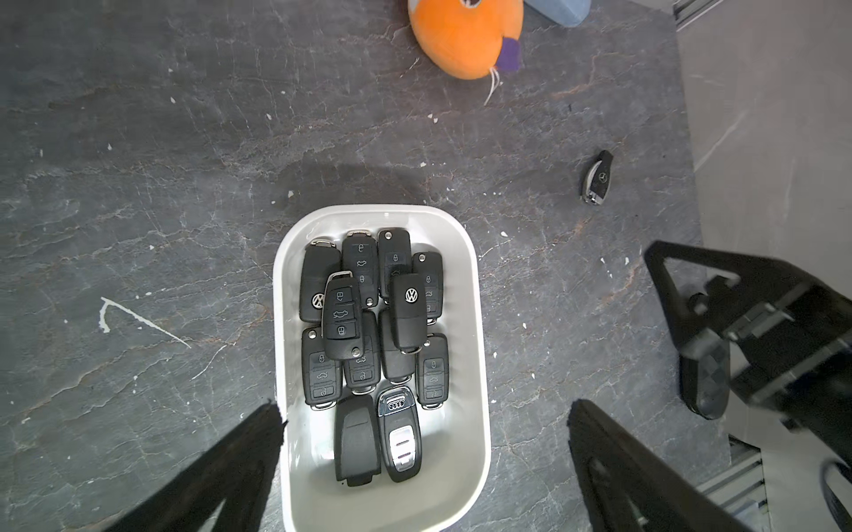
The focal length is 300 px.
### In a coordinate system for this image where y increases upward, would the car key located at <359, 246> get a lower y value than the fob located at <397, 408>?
no

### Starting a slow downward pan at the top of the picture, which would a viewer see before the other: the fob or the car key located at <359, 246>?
the car key

